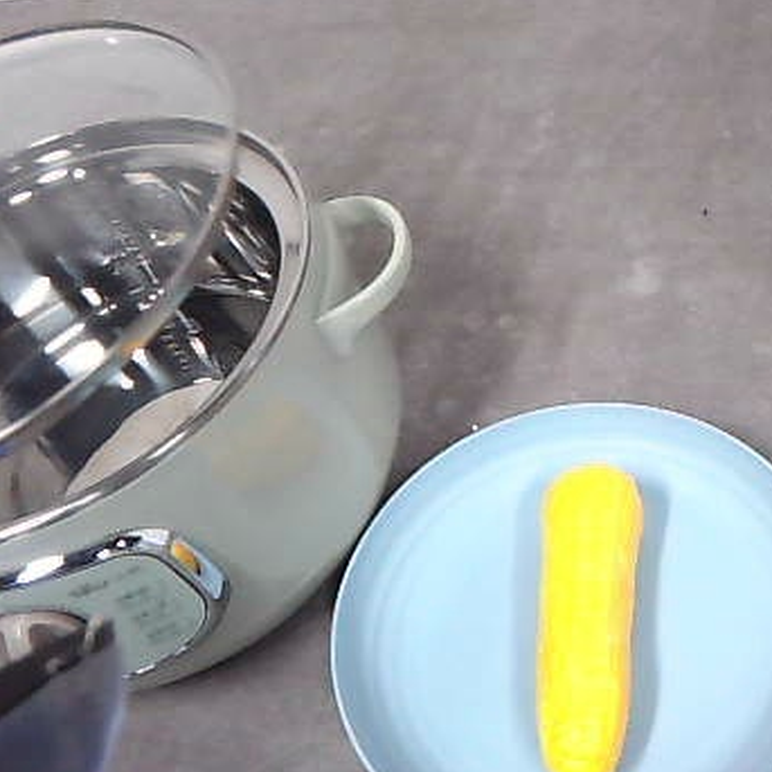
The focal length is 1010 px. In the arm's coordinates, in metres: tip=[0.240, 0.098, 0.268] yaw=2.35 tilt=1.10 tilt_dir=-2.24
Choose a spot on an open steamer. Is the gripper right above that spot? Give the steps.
Open steamer: at (286, 458)
Where the gripper would land: below the picture
Gap right in the picture ≈ -0.112 m
Gap up in the picture ≈ 0.185 m
Picture right, in the arm's axes = (cos(yaw), sin(yaw)) = (cos(2.35), sin(2.35)) = (-0.703, 0.711)
Picture up, in the arm's axes = (-sin(yaw), cos(yaw)) = (-0.711, -0.703)
Move = gap right × picture right + gap up × picture up = -0.112 × (-0.703, 0.711) + 0.185 × (-0.711, -0.703) = (-0.053, -0.210) m
Target = tip + move = (0.240, 0.098) + (-0.053, -0.210) = (0.187, -0.112) m
Distance to move = √((-0.053)² + (-0.210)²) = 0.217 m
Lined up (within 0.02 m)? 0.217 ≥ 0.02, so no
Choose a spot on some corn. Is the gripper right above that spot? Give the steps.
Corn: at (593, 624)
Where the gripper would land: below the picture
Gap right in the picture ≈ -0.004 m
Gap up in the picture ≈ 0.131 m
Picture right, in the arm's axes = (cos(yaw), sin(yaw)) = (cos(2.35), sin(2.35)) = (-0.703, 0.711)
Picture up, in the arm's axes = (-sin(yaw), cos(yaw)) = (-0.711, -0.703)
Move = gap right × picture right + gap up × picture up = -0.004 × (-0.703, 0.711) + 0.131 × (-0.711, -0.703) = (-0.090, -0.095) m
Target = tip + move = (0.240, 0.098) + (-0.090, -0.095) = (0.150, 0.003) m
Distance to move = √((-0.090)² + (-0.095)²) = 0.131 m
Lined up (within 0.02 m)? 0.131 ≥ 0.02, so no
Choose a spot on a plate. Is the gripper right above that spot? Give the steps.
Plate: at (712, 683)
Where the gripper would land: below the picture
Gap right in the picture ≈ 0.037 m
Gap up in the picture ≈ 0.119 m
Picture right, in the arm's axes = (cos(yaw), sin(yaw)) = (cos(2.35), sin(2.35)) = (-0.703, 0.711)
Picture up, in the arm's axes = (-sin(yaw), cos(yaw)) = (-0.711, -0.703)
Move = gap right × picture right + gap up × picture up = 0.037 × (-0.703, 0.711) + 0.119 × (-0.711, -0.703) = (-0.111, -0.057) m
Target = tip + move = (0.240, 0.098) + (-0.111, -0.057) = (0.129, 0.041) m
Distance to move = √((-0.111)² + (-0.057)²) = 0.125 m
Lined up (within 0.02 m)? 0.125 ≥ 0.02, so no
